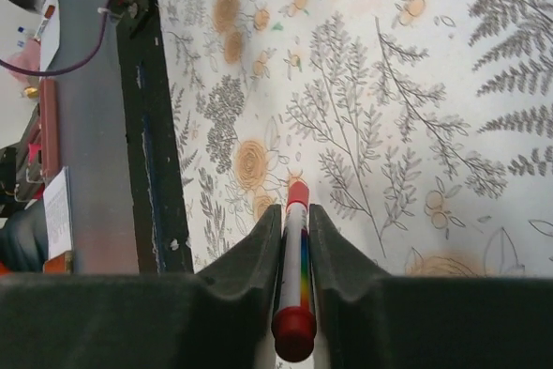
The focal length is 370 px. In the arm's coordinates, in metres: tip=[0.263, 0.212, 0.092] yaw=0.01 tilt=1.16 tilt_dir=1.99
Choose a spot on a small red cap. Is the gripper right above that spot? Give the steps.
Small red cap: at (294, 323)
Spot straight below the gripper: (390, 213)
Gap right in the picture ≈ 0.046 m, after correcting for the viewing angle (in raw pixels, the point is left of the landing spot)
Gap up in the picture ≈ -0.024 m
Picture right, in the arm's axes = (cos(yaw), sin(yaw)) = (cos(0.01), sin(0.01)) = (1.000, 0.010)
Picture up, in the arm's axes = (-sin(yaw), cos(yaw)) = (-0.010, 1.000)
Move = gap right × picture right + gap up × picture up = 0.046 × (1.000, 0.010) + (-0.024) × (-0.010, 1.000) = (0.046, -0.024) m
New position = tip + move = (0.263, 0.212) + (0.046, -0.024) = (0.309, 0.188) m
Distance to move = √(0.046² + (-0.024)²) = 0.052 m
Lined up (within 0.02 m)? 0.052 ≥ 0.02, so no
